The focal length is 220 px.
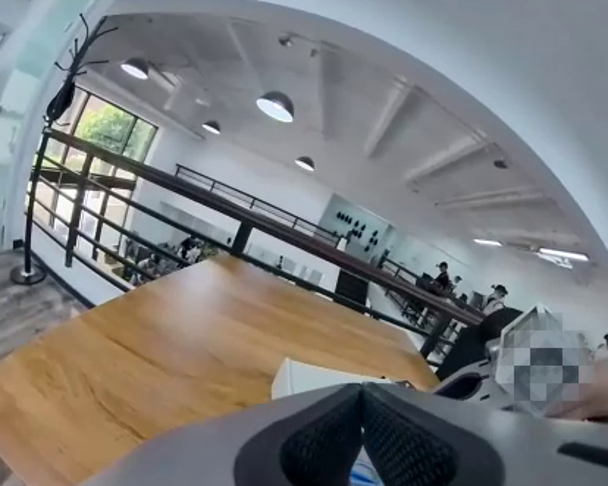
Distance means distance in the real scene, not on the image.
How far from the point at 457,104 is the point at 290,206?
6454 mm

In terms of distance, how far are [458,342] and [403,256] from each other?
6908 mm

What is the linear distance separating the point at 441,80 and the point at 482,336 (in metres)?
1.450

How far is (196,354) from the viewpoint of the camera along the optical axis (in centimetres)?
41.7

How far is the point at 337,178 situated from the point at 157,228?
5.598 meters

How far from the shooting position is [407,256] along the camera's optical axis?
696.1 centimetres

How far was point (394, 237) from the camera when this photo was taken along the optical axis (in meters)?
7.131

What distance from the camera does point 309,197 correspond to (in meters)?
7.359

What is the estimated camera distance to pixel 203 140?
24.779 ft

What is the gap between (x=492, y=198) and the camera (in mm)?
4153

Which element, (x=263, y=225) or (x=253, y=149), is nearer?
(x=263, y=225)

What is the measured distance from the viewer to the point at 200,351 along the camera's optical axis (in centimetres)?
43.1

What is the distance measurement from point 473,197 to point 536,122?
15.995 ft

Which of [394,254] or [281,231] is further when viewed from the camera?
[394,254]

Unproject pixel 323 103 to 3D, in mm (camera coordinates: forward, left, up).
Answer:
(5231, -349, 3501)

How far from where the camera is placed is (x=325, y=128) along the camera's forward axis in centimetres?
645.8

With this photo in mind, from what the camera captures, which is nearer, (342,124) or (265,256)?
(342,124)

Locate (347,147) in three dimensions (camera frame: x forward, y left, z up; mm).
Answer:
(6608, -1226, 2974)

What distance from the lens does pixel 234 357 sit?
45.5 centimetres

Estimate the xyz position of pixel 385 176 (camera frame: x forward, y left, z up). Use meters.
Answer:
(6.610, -2.474, 2.159)

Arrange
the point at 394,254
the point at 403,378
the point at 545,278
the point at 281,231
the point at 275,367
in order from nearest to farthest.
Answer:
the point at 275,367, the point at 403,378, the point at 281,231, the point at 545,278, the point at 394,254

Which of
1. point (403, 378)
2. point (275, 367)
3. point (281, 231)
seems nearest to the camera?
point (275, 367)

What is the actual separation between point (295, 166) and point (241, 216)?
256.97 inches
